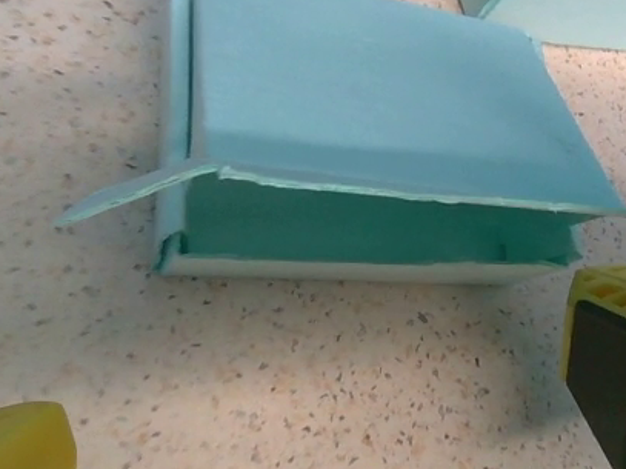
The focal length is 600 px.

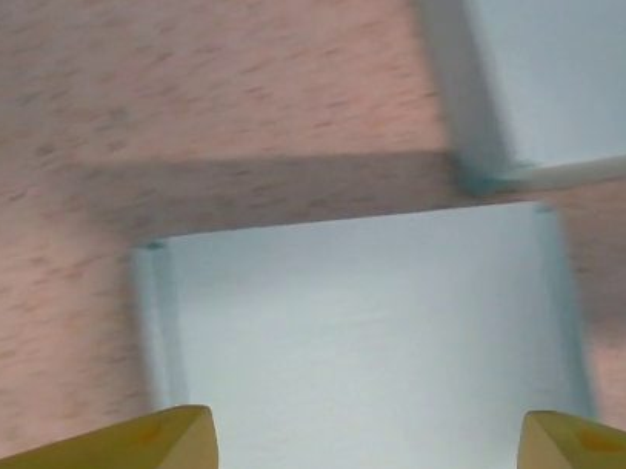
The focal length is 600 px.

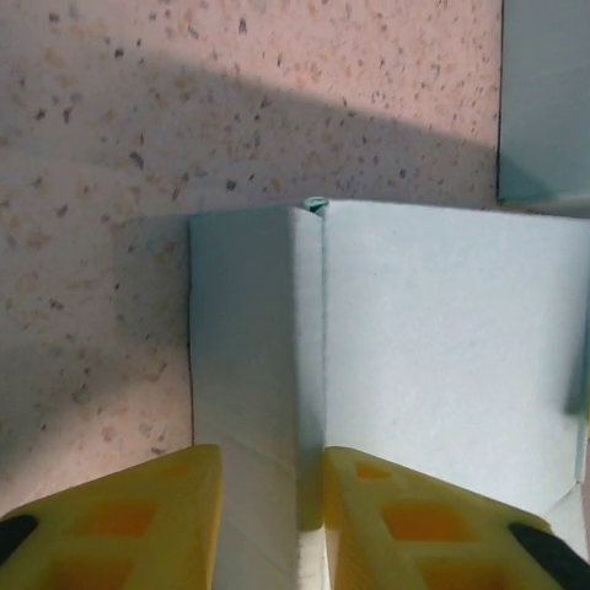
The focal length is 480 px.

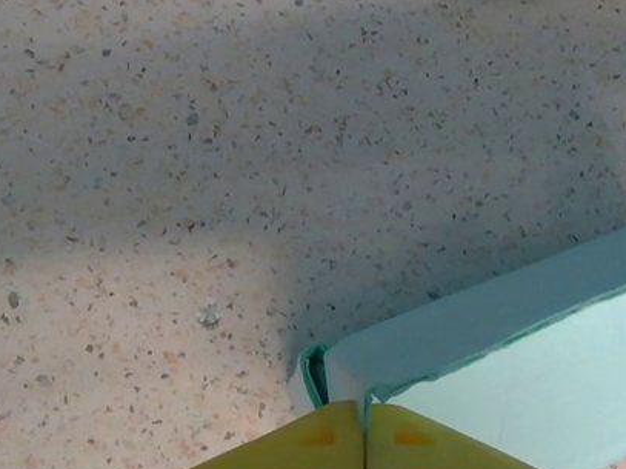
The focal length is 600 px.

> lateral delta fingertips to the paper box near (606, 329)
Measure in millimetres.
right 45
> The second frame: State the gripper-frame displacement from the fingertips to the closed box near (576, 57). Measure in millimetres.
right 88, up 18, forward 194
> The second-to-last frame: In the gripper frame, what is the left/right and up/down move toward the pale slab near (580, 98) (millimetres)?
right 118, up 57
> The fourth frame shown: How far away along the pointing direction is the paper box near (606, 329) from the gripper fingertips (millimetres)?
24
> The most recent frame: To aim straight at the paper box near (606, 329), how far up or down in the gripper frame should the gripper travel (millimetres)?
up 4
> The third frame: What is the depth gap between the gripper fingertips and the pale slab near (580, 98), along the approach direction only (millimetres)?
132
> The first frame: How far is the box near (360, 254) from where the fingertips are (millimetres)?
134
